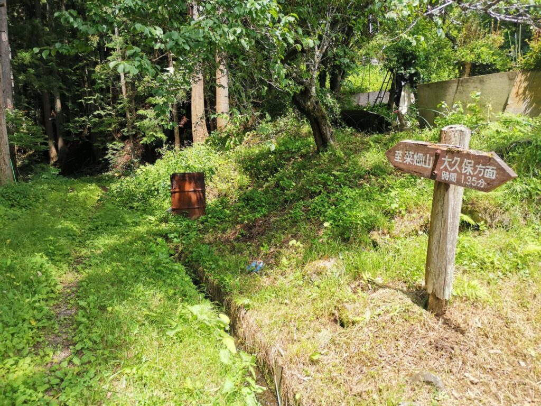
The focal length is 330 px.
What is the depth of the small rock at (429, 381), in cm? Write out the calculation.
Edges: (411, 378), (444, 385)
True size ≈ 25.9 cm
Apparent size = √((444 - 411)² + (385 - 378)²) = 34 px
Distance from the camera = focal length · true size / apparent size = 330 · 25.9 / 34 = 251.4 cm
